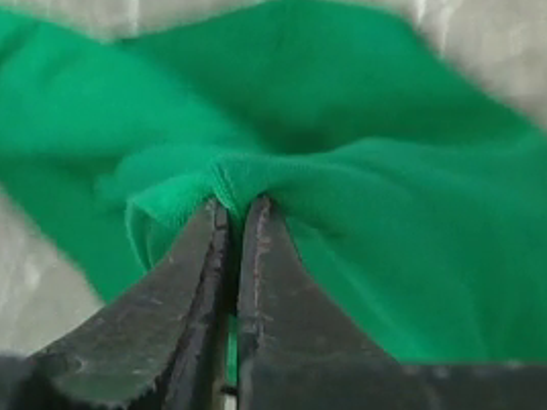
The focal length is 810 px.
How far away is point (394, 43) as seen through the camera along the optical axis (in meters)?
0.51

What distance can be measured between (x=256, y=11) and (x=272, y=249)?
1.557 ft

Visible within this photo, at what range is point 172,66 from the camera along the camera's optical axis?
0.57 meters

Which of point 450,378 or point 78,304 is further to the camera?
point 78,304

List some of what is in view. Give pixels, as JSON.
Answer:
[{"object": "green t-shirt", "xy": [417, 162]}]

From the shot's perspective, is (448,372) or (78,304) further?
(78,304)

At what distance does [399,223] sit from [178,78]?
400 mm

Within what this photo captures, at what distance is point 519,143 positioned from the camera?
44.8cm

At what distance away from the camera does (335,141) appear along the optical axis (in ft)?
1.65

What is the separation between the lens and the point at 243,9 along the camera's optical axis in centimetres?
57.2

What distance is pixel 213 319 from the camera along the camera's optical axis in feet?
0.30

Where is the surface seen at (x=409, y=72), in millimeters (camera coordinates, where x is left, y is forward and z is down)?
(-84, 492, -82)

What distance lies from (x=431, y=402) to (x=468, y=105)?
1.500 ft

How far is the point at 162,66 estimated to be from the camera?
0.58 metres

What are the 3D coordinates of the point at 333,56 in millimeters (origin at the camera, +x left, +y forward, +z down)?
(-40, 521, -98)

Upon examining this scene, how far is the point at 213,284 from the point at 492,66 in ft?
1.37

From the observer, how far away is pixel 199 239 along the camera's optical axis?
0.12m
